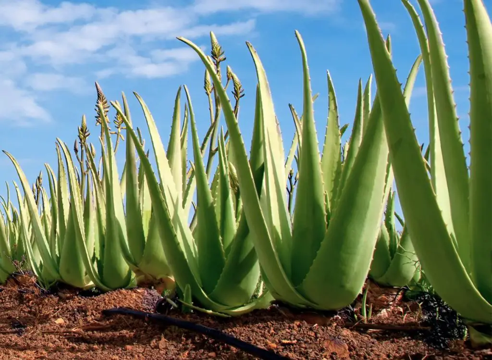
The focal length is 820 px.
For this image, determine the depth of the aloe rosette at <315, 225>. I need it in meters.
around 1.79 meters

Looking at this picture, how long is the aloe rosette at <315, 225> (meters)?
around 0.60 meters

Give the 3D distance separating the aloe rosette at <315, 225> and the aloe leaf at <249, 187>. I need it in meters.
around 0.18 meters

